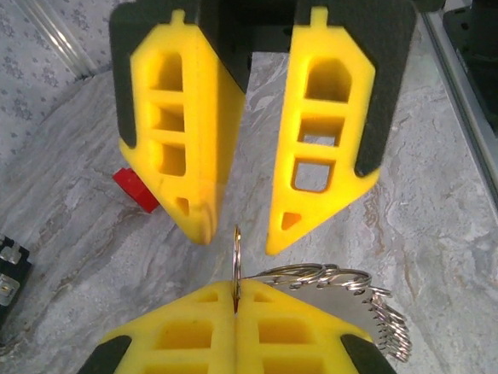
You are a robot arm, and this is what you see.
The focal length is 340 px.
What is the forward (approach-axis) distance from the jaw tips to the red block seen at (x=127, y=179), in inches? Reply in plain English. -> Approx. 11.1 inches.
gripper to the red block seen at (x=127, y=179): go left or go right? Reply in plain English. -> Confirmed: left.
